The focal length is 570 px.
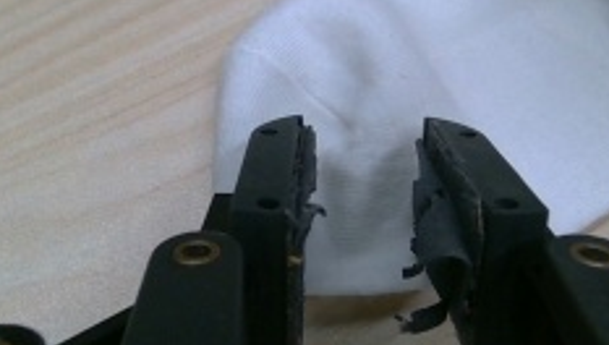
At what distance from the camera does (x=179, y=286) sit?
63 mm

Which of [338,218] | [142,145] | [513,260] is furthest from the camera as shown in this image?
[142,145]

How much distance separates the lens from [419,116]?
4.21 inches

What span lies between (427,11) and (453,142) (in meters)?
0.049

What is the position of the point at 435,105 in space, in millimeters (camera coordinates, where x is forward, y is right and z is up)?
(108, 25, 13)

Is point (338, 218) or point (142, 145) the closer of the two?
point (338, 218)

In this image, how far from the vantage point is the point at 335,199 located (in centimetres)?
10.0

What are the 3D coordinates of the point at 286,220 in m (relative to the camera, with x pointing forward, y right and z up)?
(0.072, -0.002, -0.006)

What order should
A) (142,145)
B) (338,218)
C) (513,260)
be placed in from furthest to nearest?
(142,145), (338,218), (513,260)

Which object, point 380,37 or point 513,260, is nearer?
point 513,260

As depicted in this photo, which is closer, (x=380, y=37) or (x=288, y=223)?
(x=288, y=223)

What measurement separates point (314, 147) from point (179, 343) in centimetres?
4.8

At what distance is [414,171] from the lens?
10.2 centimetres

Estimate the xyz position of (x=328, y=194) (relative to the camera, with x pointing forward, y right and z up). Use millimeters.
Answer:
(100, 4, -4)

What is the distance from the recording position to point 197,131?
121 mm

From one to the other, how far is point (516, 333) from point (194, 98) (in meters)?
0.082

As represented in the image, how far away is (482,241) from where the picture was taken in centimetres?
7.1

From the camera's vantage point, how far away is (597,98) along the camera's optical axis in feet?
0.378

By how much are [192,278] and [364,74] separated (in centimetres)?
6.2

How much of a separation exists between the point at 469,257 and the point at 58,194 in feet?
0.271

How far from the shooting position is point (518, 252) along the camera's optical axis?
0.071 metres

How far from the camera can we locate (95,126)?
0.123m
